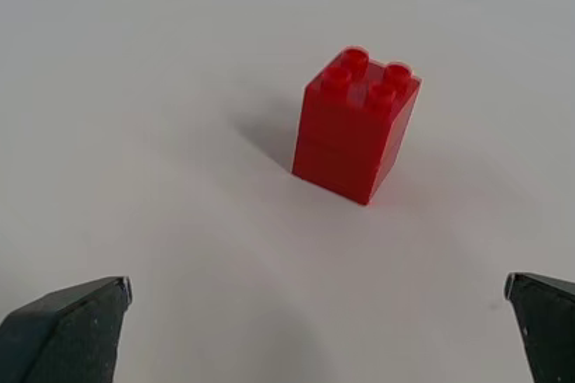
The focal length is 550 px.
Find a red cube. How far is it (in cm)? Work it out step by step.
Position in the image: (356, 124)
Opposite edges: (324, 188), (375, 60)
Size in the image = sqrt((375 - 324)**2 + (188 - 60)**2) = 138 px
Real size ~ 4.7 cm
Depth = focal length * real size / size in the image = 550 * 4.7 / 138 = 18.7 cm
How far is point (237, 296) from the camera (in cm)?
16.8
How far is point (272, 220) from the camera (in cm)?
19.0
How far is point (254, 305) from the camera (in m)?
0.166
